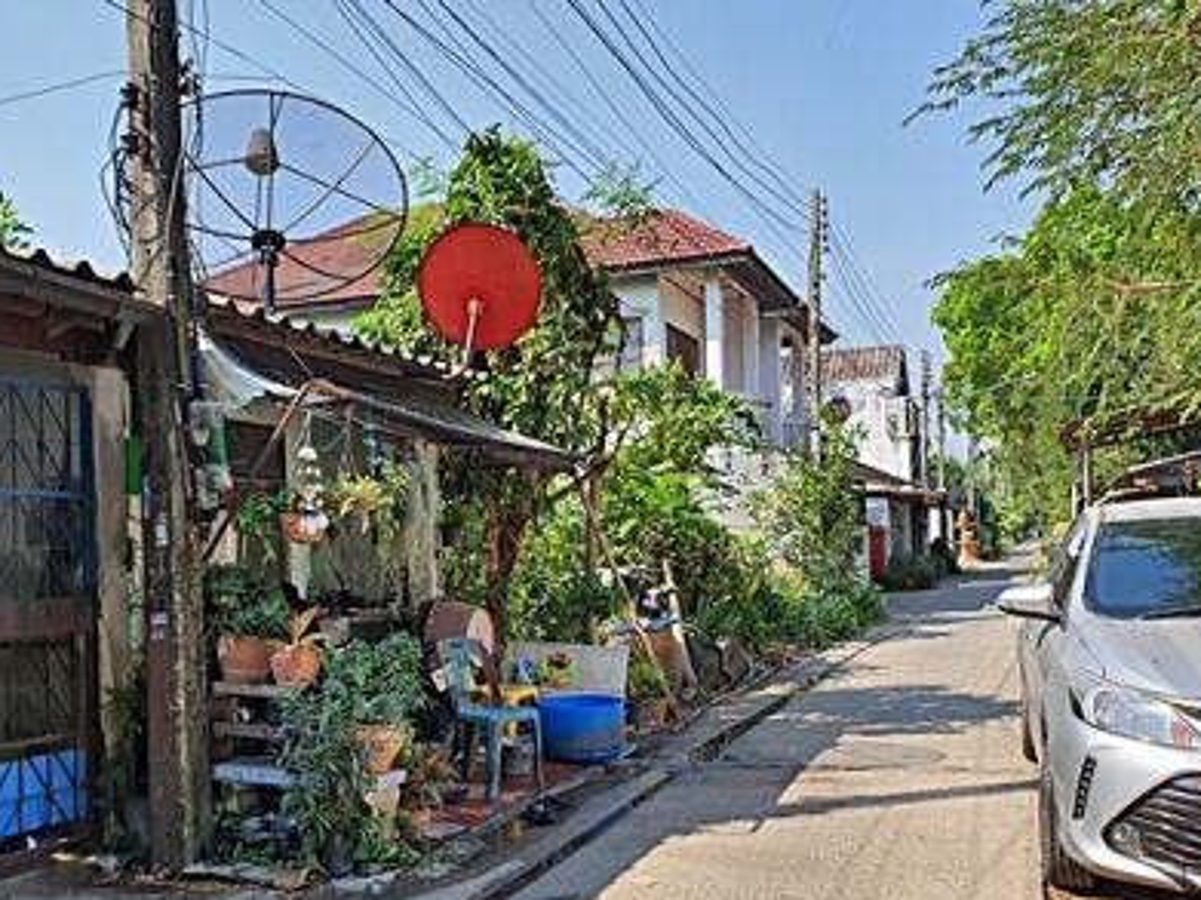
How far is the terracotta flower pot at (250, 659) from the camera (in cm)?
662.1
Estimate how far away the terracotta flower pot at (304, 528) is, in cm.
709.4
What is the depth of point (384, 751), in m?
6.31
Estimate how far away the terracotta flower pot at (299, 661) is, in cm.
649.2
